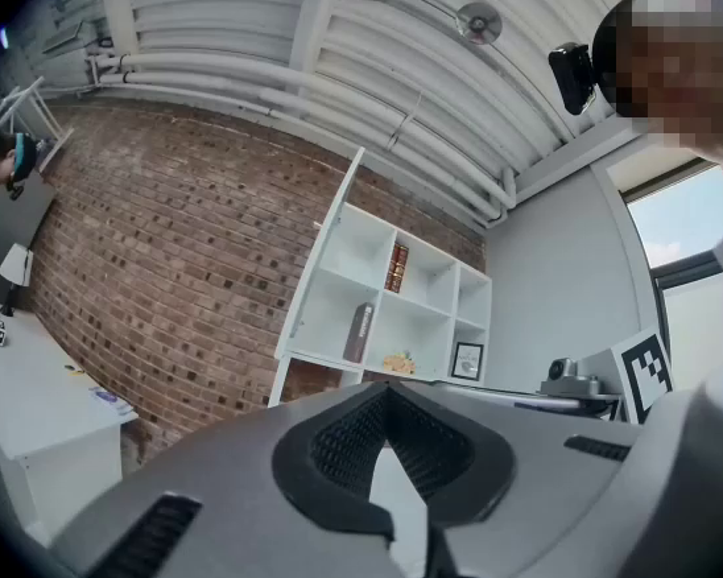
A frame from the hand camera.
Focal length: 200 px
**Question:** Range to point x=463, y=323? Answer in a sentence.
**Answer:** The depth of point x=463, y=323 is 960 mm.

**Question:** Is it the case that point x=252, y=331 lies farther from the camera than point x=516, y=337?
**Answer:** No.

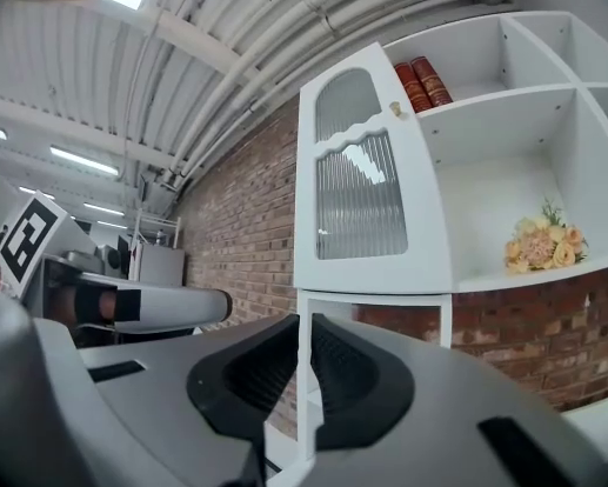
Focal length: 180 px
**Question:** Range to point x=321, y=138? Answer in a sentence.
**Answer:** The depth of point x=321, y=138 is 396 mm.

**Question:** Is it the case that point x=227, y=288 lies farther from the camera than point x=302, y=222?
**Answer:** Yes.

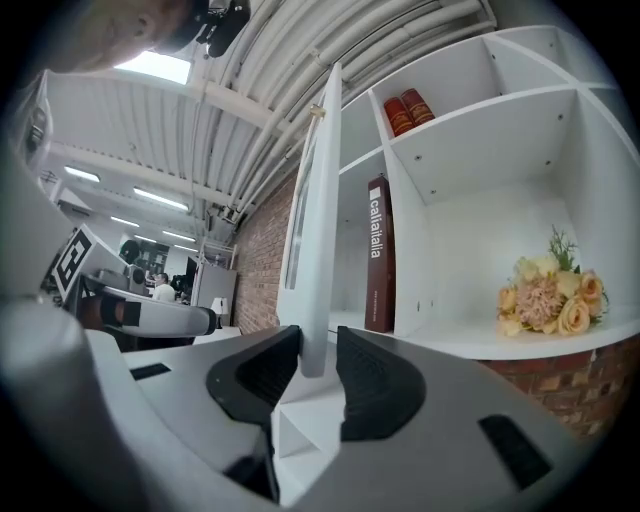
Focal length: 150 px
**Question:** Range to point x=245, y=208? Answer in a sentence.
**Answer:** The depth of point x=245, y=208 is 2237 mm.

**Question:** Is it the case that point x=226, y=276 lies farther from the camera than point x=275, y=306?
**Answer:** Yes.

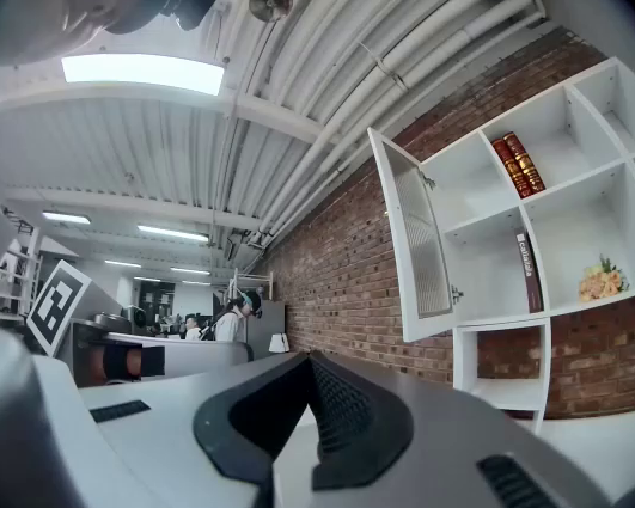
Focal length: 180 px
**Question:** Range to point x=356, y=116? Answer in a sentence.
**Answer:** The depth of point x=356, y=116 is 1231 mm.

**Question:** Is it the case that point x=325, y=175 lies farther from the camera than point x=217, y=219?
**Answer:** No.

